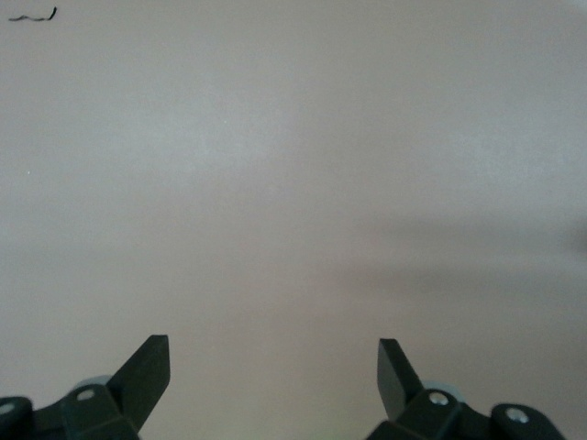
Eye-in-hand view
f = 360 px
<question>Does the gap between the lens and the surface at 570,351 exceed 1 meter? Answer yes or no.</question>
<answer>No.</answer>
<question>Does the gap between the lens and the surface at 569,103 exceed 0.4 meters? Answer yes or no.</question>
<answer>Yes.</answer>
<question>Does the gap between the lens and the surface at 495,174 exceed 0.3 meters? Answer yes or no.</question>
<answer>Yes.</answer>
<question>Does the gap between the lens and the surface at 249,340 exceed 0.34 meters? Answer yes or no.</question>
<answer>Yes.</answer>
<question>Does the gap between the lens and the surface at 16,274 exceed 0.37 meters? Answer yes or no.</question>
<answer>Yes.</answer>
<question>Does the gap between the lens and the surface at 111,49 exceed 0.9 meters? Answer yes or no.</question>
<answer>No.</answer>
